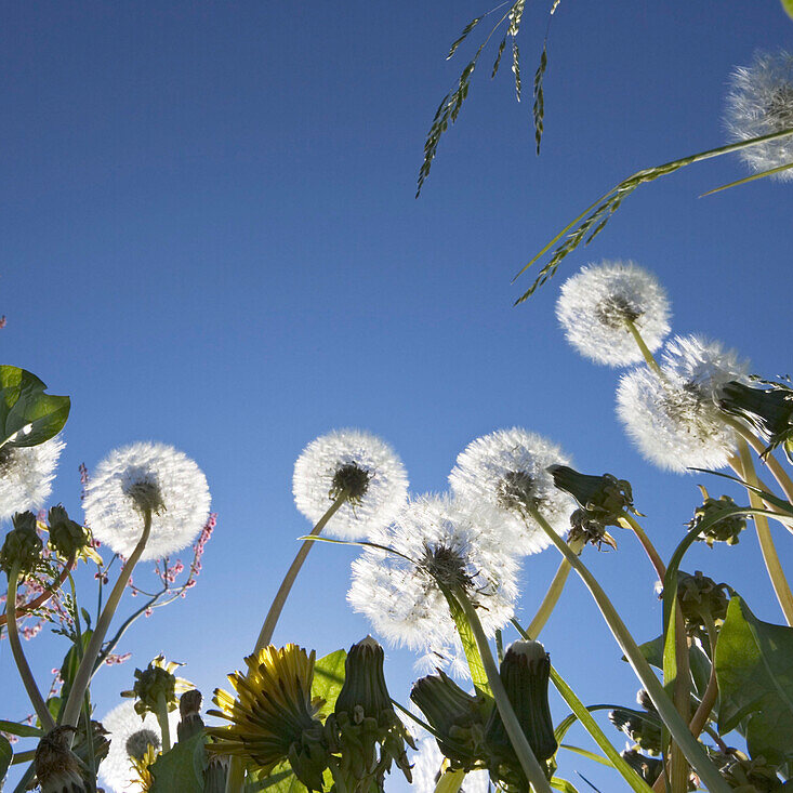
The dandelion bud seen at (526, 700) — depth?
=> 23 cm
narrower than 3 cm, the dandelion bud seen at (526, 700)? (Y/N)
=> Y
